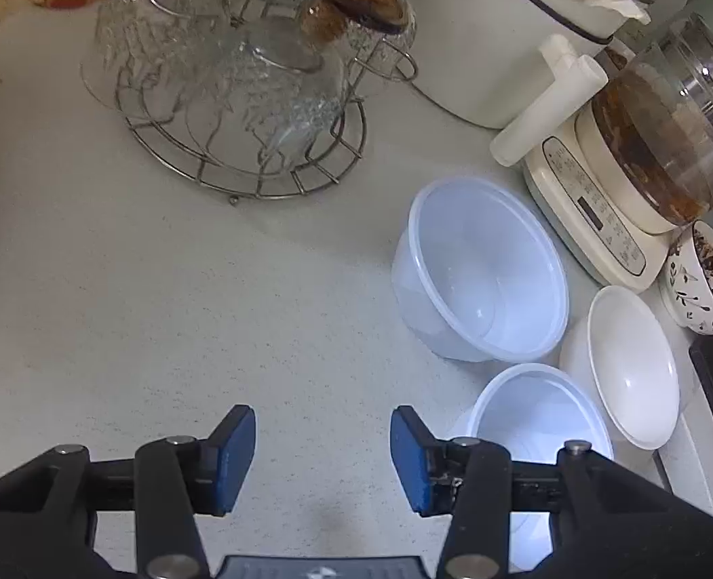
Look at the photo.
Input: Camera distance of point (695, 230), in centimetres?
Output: 46.0 centimetres
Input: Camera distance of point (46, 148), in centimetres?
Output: 23.7 centimetres
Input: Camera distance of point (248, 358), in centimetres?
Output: 24.5 centimetres
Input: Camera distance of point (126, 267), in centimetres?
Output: 23.4 centimetres
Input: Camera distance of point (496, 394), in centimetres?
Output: 25.1 centimetres
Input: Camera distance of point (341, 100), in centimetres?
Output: 24.0 centimetres
